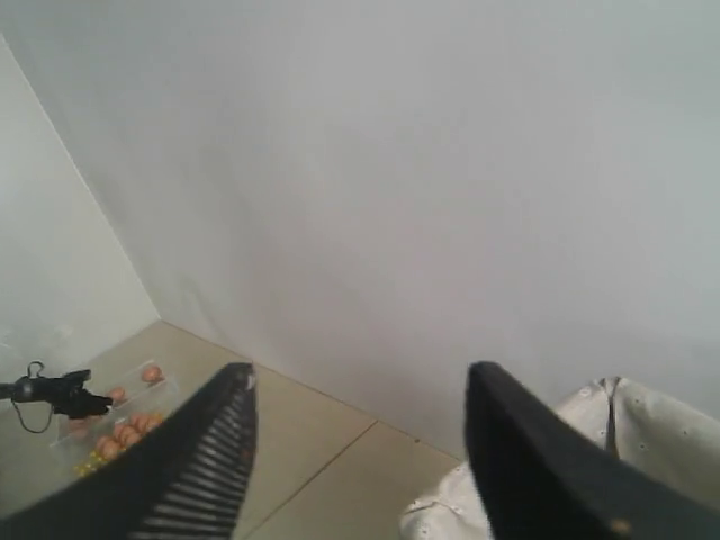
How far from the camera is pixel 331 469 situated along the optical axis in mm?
1032

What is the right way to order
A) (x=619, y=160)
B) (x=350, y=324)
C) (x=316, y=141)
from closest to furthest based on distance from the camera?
(x=619, y=160) → (x=316, y=141) → (x=350, y=324)

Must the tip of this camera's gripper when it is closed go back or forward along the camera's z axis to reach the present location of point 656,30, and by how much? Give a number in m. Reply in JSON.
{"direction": "forward", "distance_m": 0.322}

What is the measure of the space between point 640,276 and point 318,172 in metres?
0.478

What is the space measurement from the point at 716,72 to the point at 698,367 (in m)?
0.292

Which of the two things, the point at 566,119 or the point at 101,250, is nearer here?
the point at 566,119

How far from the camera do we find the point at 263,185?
0.992 meters

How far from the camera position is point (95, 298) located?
6.333ft

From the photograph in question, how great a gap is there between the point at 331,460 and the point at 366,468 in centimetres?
7.2

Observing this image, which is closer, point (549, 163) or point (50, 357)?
point (549, 163)

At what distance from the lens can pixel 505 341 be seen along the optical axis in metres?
0.733

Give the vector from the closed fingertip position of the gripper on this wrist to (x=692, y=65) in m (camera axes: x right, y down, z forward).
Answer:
(0.259, -0.176, 0.316)

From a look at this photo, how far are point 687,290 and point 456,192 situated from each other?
26.5 cm

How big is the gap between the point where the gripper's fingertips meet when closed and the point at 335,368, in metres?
1.014

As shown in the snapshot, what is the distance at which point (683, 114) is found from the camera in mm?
457

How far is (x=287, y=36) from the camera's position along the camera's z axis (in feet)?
2.528

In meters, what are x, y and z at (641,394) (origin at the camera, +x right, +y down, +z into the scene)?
(0.251, 0.129, 0.495)

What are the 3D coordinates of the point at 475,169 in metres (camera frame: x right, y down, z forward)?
(0.134, -0.091, 0.637)

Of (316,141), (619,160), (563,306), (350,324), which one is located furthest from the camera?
(350,324)

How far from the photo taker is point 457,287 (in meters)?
0.752

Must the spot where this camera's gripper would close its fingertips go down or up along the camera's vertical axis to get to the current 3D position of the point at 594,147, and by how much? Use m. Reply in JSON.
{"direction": "up", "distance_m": 0.128}

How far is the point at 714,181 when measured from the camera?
0.465 meters

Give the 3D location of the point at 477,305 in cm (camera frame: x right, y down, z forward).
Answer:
(15.9, 7.6, 73.9)

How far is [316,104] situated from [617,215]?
43.3 cm

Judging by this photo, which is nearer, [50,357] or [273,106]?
[273,106]

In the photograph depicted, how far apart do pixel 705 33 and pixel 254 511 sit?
0.951 metres

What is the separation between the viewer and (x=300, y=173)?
894 millimetres
